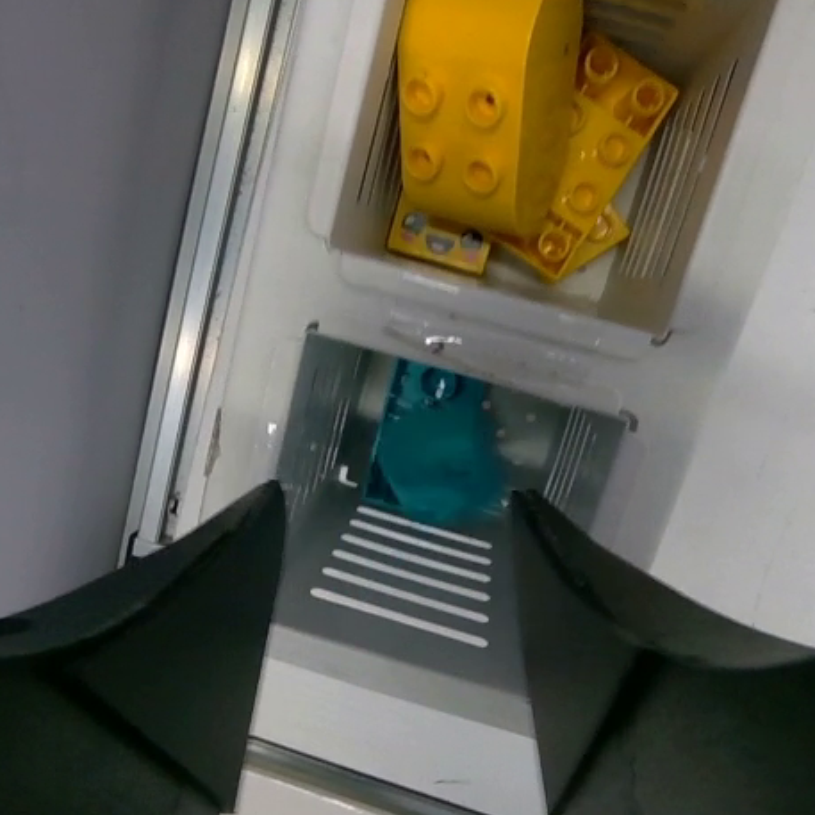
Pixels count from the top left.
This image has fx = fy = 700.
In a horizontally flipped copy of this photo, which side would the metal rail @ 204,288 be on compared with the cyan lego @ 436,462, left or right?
Right
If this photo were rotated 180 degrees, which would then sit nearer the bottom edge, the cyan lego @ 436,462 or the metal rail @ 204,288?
The metal rail
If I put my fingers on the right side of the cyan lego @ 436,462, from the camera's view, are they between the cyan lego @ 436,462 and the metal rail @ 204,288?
No
